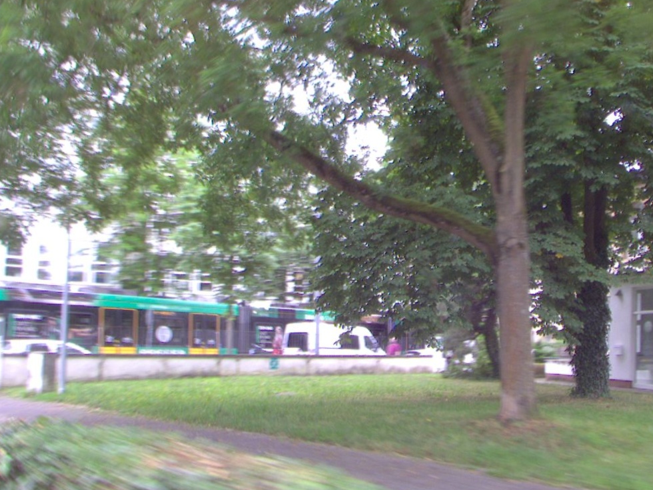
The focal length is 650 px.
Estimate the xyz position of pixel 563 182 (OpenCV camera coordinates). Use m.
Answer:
(5.44, -1.40, 14.71)

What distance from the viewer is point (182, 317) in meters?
30.4

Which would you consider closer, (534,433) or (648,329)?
(534,433)

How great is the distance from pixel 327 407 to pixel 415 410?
67.3 inches

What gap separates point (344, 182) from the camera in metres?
9.92

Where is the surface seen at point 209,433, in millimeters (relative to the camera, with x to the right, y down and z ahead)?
(-1580, 2461, 8931)

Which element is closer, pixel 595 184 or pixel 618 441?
pixel 618 441

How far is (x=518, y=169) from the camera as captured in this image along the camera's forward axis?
28.7 feet

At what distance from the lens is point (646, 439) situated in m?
8.17

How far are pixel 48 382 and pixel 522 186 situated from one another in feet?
38.5

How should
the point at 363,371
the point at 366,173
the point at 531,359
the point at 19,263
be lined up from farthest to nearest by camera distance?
the point at 19,263 > the point at 363,371 > the point at 366,173 > the point at 531,359

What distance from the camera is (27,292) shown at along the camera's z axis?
26110 mm

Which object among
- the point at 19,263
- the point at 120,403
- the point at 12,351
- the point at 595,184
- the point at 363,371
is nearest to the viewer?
the point at 120,403

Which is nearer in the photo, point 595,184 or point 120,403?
point 120,403

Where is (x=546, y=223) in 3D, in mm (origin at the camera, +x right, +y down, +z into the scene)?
(4584, -457, 13350)

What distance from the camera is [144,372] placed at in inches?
771

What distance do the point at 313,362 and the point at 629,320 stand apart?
37.0 feet

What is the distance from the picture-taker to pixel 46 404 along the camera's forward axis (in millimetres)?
13471

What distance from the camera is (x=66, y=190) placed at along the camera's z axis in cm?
1336

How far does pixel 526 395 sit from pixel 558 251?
5035mm

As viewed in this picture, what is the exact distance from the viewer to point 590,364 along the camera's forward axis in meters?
14.9

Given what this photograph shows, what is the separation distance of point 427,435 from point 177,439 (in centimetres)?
316

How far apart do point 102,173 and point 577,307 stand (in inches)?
422
